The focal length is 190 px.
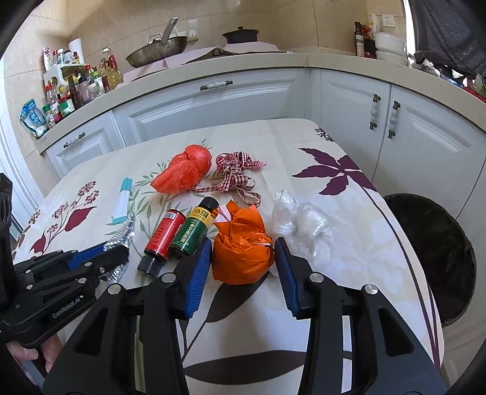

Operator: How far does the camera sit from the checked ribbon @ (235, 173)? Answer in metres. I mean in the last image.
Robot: 0.225
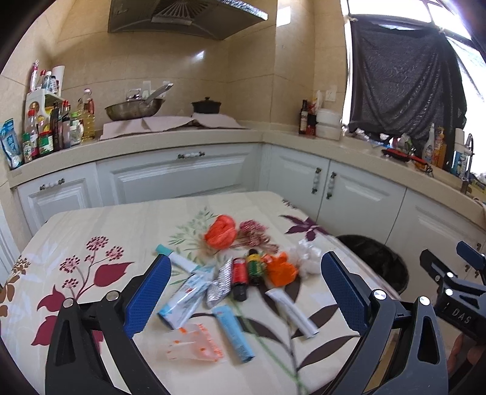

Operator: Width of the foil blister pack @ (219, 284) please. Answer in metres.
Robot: 0.027
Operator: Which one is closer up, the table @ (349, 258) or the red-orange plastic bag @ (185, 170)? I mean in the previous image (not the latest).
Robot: table
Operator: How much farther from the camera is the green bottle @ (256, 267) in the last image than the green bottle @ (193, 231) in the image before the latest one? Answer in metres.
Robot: 0.111
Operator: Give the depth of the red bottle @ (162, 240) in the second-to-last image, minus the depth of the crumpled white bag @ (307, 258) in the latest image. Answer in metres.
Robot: -0.130
